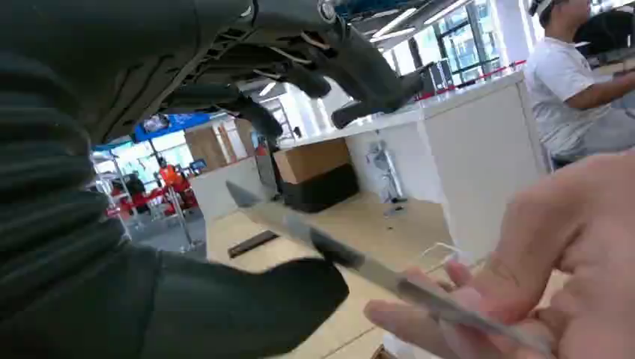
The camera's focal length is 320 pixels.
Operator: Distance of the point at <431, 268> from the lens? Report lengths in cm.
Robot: 50.0 cm, roughly.
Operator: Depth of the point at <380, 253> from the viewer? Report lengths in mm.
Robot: Close to 618 mm.
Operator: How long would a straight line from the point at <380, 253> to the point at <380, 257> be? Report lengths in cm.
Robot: Around 1.5 cm, point to point.
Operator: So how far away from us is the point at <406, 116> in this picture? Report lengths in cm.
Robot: About 46.5 cm from the camera.
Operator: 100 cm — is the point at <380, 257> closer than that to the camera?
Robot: yes
